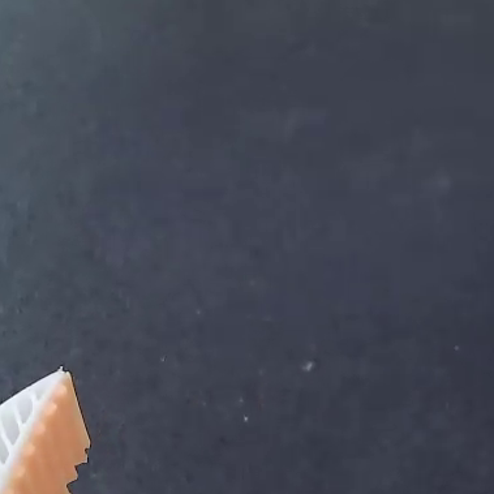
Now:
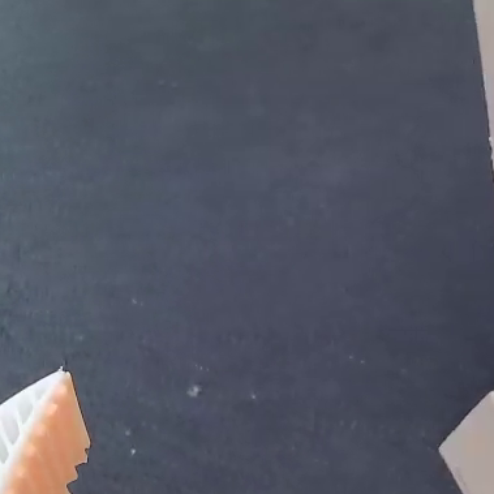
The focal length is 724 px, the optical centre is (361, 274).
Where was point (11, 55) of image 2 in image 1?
[124, 42]
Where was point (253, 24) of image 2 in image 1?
[365, 36]
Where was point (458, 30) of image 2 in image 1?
out of view
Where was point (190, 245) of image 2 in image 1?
[308, 234]
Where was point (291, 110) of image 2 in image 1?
[402, 119]
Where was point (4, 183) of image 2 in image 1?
[120, 162]
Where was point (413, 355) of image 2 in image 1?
out of view
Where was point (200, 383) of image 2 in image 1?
[312, 361]
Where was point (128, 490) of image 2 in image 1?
[236, 457]
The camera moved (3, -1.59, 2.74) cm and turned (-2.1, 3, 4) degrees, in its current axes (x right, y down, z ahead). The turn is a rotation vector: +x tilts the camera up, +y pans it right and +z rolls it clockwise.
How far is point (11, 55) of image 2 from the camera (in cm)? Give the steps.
Same point in image 1: (124, 42)
Lens distortion: too large to triangulate
Depth by eye ≈ 35.0 cm
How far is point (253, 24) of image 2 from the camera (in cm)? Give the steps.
Same point in image 1: (365, 36)
Lens distortion: too large to triangulate
Depth by eye ≈ 36.7 cm
